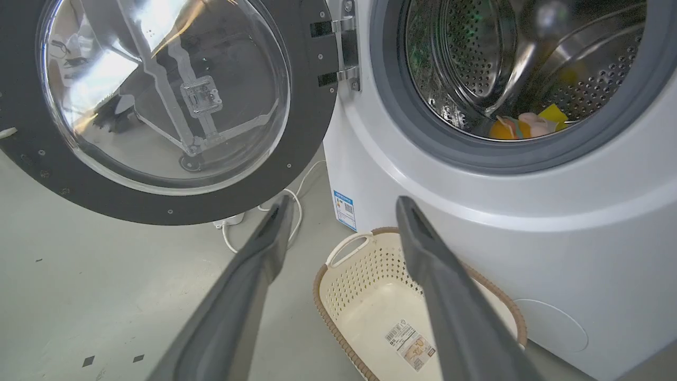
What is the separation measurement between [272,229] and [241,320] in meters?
0.033

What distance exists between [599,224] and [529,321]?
0.763 feet

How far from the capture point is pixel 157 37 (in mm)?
286

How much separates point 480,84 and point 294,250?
2.205 feet

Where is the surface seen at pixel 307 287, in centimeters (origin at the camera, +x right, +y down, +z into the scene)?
(-7.1, 23.9, 62.4)

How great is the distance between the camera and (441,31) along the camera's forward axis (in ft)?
2.171

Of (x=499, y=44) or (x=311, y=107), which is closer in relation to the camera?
(x=311, y=107)

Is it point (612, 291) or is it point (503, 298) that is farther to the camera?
point (503, 298)

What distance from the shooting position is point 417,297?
564mm

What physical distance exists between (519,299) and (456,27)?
0.633 metres

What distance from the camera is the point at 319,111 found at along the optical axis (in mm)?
453

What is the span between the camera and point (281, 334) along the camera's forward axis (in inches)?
21.47

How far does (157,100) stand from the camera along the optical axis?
0.318m

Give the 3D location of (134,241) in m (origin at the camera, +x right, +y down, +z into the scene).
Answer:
(-0.671, 0.177, 0.844)

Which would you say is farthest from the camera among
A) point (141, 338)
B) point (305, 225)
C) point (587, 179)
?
point (305, 225)

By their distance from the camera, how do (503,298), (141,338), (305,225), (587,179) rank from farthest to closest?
(305,225), (141,338), (503,298), (587,179)

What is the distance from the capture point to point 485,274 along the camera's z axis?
44.7cm

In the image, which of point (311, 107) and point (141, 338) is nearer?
point (311, 107)

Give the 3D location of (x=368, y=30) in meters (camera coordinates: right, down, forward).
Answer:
(0.051, -0.250, 0.405)

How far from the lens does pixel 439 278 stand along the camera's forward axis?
0.239 feet

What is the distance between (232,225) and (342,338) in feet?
1.961

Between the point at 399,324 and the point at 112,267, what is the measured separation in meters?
0.841

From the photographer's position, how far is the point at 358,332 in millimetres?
523
